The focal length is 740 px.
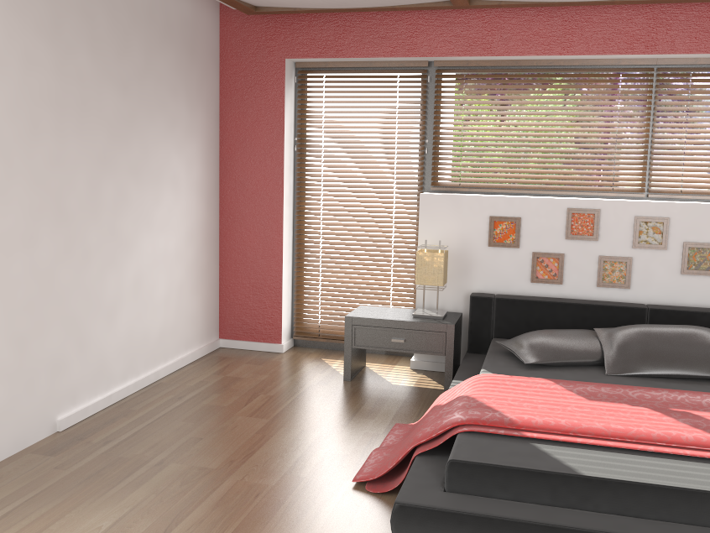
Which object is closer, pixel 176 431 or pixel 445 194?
pixel 176 431

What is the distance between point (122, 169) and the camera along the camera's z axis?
421 centimetres

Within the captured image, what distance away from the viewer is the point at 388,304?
540 cm

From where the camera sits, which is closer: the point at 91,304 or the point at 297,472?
the point at 297,472

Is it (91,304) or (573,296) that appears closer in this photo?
(91,304)

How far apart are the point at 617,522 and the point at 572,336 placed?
5.80 ft

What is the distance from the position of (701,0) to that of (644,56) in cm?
50

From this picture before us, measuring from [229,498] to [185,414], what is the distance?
110cm

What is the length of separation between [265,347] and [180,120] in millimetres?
1746

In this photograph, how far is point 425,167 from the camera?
524 cm

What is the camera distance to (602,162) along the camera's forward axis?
4.91m

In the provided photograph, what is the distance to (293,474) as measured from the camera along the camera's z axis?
10.9 ft

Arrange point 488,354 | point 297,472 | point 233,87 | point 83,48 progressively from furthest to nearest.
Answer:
1. point 233,87
2. point 488,354
3. point 83,48
4. point 297,472

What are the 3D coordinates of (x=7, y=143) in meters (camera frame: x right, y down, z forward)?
(-1.54, -0.55, 3.31)

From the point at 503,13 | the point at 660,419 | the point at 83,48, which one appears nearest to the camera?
the point at 660,419

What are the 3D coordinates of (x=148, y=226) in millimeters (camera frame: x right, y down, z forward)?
(-1250, -244, 4515)

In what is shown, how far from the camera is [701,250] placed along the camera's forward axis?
14.9 feet

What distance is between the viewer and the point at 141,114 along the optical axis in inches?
172

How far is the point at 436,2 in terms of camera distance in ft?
15.1

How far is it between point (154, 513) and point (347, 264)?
279 centimetres

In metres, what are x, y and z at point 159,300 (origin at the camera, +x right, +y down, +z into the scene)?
(-1.23, 0.22, 4.70)

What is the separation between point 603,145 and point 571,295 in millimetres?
1021

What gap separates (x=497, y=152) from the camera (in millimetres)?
5129
